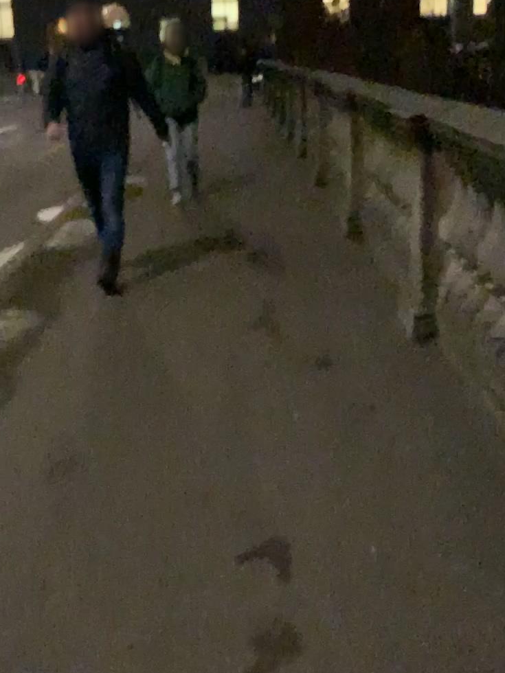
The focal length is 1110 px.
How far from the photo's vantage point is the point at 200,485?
3.79m

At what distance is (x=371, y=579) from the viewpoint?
3.03 metres

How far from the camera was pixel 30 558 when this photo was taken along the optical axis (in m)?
3.31

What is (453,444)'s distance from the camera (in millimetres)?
3948

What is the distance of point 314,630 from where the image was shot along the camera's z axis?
2.78 meters
